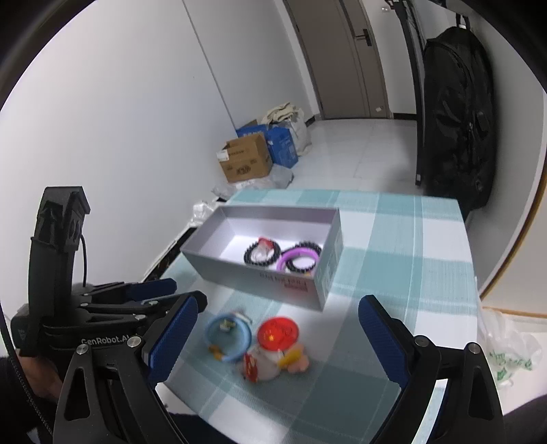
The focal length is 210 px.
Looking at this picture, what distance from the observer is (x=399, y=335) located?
6.9cm

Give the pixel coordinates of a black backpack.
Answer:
(458,137)

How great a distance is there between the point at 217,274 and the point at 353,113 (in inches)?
97.05

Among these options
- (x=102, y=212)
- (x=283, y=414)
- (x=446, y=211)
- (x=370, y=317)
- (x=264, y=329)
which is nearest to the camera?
(x=370, y=317)

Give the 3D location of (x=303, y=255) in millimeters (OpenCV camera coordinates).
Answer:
(31, 24, 269)

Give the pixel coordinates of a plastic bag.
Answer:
(509, 355)

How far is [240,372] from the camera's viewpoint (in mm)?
177

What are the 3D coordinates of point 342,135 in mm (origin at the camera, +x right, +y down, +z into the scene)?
(578, -935, 1708)

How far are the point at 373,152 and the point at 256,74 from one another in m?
1.104

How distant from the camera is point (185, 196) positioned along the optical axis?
42.28 inches

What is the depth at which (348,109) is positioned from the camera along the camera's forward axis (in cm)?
199.6

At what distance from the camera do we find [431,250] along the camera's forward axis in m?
0.209

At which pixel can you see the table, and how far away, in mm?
(410,256), 215 mm

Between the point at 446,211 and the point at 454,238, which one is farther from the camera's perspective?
the point at 446,211

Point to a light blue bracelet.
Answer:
(229, 336)

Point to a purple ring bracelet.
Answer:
(291,256)

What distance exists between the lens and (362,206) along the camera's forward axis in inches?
12.23

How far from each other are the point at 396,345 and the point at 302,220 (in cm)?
20.6

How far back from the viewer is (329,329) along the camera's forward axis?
18.9cm

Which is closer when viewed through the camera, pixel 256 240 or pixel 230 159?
pixel 256 240

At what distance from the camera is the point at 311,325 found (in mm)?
198

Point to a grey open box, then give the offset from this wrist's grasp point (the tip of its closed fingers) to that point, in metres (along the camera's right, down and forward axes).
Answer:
[263, 283], offset (-0.016, 0.011, 0.081)

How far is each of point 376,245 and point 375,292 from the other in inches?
2.74
